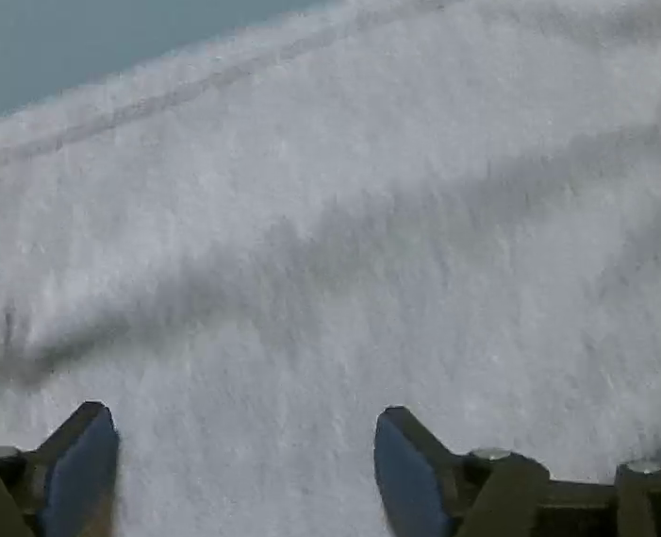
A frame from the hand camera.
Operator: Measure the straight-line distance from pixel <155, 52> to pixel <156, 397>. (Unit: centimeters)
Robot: about 12.2 centimeters
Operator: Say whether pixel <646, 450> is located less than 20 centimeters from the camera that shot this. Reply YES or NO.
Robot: YES
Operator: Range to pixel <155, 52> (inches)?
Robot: about 8.6 inches
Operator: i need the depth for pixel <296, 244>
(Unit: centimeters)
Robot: about 17.8 centimeters
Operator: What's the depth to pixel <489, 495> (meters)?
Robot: about 0.096 meters
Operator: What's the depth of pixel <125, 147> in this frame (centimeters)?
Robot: about 19.2 centimeters
